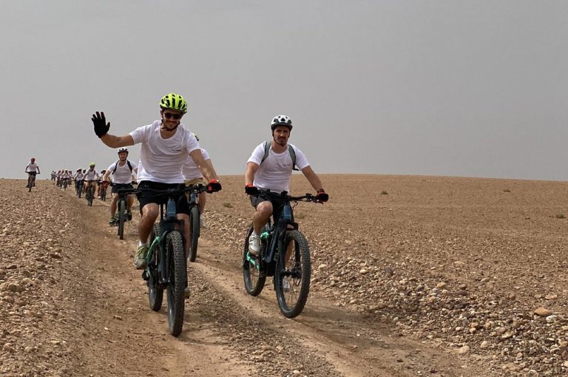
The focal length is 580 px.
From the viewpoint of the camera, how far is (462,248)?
13.6m

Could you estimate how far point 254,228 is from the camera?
8.37 meters

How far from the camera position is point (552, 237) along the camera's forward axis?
58.3ft

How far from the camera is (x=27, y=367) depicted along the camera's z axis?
4.79m

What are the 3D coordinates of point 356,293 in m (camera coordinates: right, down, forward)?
(1.15, 1.66, 9.23)

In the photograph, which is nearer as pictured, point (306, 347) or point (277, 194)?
point (306, 347)

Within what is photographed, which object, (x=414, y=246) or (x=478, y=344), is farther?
(x=414, y=246)

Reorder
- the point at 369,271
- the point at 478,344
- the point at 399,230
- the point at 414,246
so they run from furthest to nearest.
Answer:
the point at 399,230 → the point at 414,246 → the point at 369,271 → the point at 478,344

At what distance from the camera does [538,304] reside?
25.9ft

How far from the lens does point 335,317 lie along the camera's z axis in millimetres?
7906

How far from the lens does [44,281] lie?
8109 millimetres

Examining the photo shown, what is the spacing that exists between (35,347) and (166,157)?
2829 millimetres

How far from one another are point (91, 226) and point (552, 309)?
44.1 ft

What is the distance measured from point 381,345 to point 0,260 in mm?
6035

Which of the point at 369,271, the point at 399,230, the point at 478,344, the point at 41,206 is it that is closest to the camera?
the point at 478,344

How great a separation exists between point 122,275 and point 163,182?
329 cm

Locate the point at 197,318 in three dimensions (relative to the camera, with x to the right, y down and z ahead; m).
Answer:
(-1.08, 1.62, 7.29)

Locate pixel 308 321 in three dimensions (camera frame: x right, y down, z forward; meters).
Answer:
(0.32, 1.72, 7.57)

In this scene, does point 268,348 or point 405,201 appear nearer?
point 268,348

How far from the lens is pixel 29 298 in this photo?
276 inches

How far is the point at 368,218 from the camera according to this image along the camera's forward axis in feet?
75.5

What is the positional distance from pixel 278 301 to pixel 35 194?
91.1 feet

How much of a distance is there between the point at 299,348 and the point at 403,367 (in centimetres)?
110
